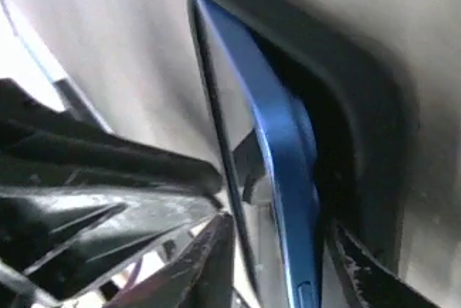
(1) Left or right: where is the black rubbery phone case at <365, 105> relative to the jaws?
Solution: right
